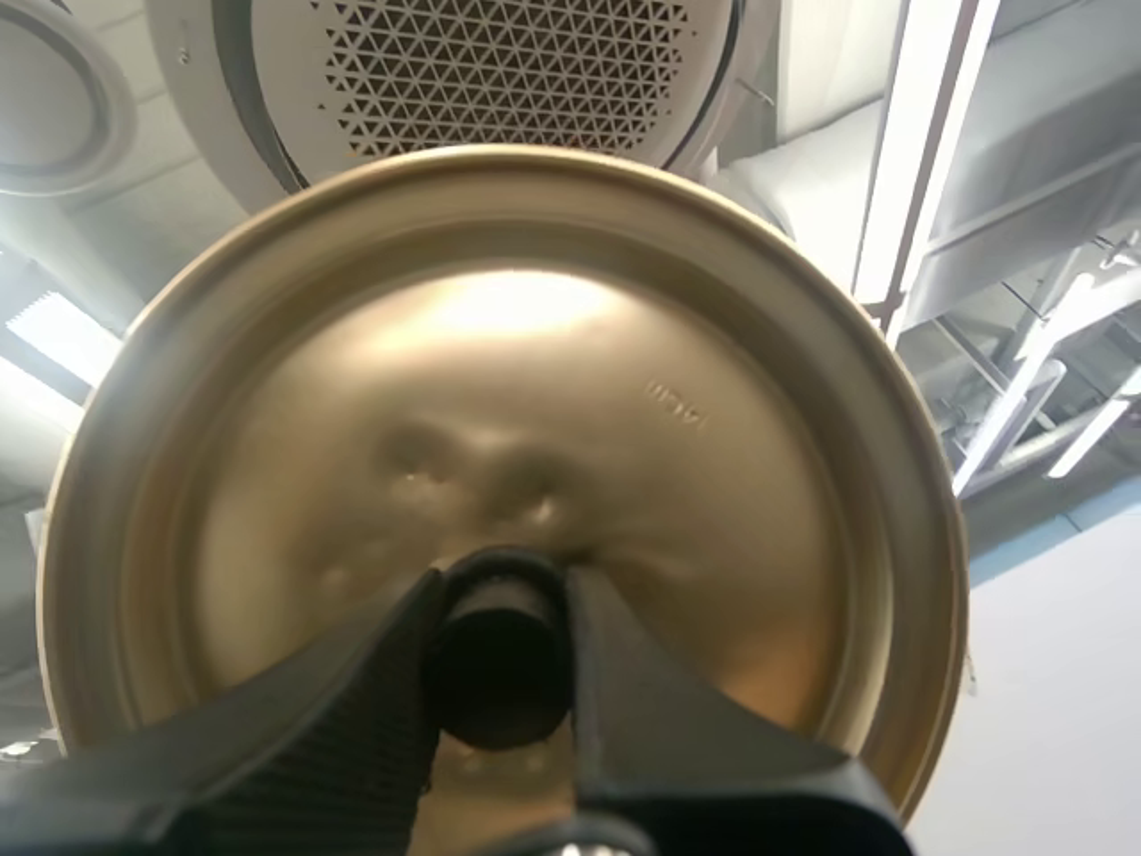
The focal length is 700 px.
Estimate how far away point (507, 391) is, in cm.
14.2
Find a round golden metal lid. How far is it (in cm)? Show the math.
Pixel: (457, 352)
Edges: (81, 428), (950, 499)
Apparent size = √((950 - 81)² + (499 - 428)²) = 872 px
Physical size ≈ 16.5 cm
Distance from the camera = focal length × physical size / apparent size = 700 × 16.5 / 872 = 13.2 cm
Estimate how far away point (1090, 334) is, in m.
4.64
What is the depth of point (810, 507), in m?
0.14
